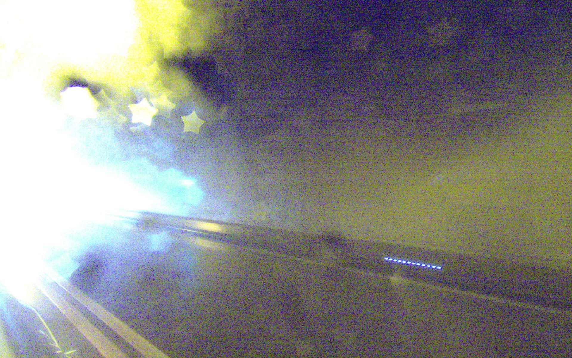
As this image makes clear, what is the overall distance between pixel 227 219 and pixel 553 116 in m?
8.20

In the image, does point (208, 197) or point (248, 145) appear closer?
point (248, 145)

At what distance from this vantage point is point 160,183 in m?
13.0

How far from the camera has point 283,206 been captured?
8.26 metres

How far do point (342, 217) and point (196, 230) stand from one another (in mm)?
6116

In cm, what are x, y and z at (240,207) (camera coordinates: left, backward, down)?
(131, -945, 90)

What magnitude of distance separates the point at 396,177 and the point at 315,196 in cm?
212

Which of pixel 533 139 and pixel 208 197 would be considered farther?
pixel 208 197

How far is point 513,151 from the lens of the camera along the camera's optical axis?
4981 mm

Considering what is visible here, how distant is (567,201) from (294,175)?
540cm

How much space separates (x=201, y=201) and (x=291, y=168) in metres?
4.29

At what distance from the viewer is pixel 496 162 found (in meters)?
5.15

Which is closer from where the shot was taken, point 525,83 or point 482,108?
point 525,83

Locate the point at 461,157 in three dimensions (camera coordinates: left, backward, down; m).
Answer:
(-3.33, -5.48, -0.37)

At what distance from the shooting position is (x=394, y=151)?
6.28 m

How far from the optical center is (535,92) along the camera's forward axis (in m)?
4.75

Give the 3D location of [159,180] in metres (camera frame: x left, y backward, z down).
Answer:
(5.38, -13.15, 0.13)

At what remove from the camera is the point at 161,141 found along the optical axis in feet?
41.8

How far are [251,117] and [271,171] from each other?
1775 mm

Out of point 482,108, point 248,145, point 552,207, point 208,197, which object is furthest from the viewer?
point 208,197

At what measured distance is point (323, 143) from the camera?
7475mm

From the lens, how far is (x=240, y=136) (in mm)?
9539

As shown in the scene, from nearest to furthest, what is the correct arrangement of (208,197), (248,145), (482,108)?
(482,108) < (248,145) < (208,197)
